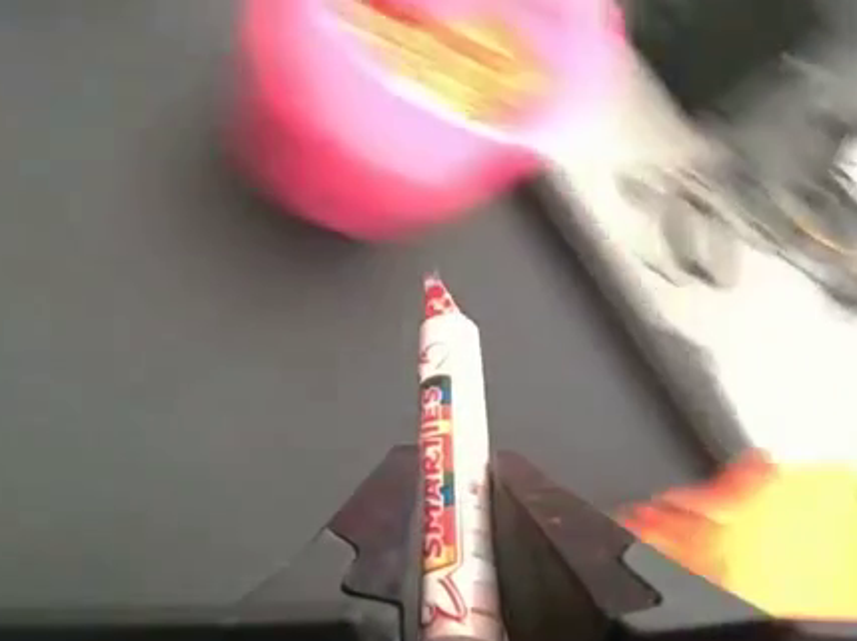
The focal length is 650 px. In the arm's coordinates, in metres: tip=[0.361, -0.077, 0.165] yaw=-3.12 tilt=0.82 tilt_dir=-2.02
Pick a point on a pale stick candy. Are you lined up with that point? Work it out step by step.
Pale stick candy: pixel (444, 500)
Spot straight below the gripper: (235, 544)
Offset right in the image ≈ -0.007 m (as if seen from straight overhead; perspective puts the point's pixel right of the landing spot)
Offset up in the image ≈ -0.006 m (as if seen from straight overhead; perspective puts the point's pixel above the landing spot)
Image right, in the arm's axes = (cos(yaw), sin(yaw)) = (cos(-3.12), sin(-3.12)) = (-1.000, -0.022)
Image up, in the arm's axes = (-sin(yaw), cos(yaw)) = (0.022, -1.000)
Move = offset right × image right + offset up × image up = -0.007 × (-1.000, -0.022) + (-0.006) × (0.022, -1.000) = (0.007, 0.006) m
Goal = tip + move = (0.361, -0.077) + (0.007, 0.006) = (0.368, -0.071) m
Length of the move = √(0.007² + 0.006²) = 0.009 m
Lined up (within 0.02 m)? 0.009 < 0.02, so yes
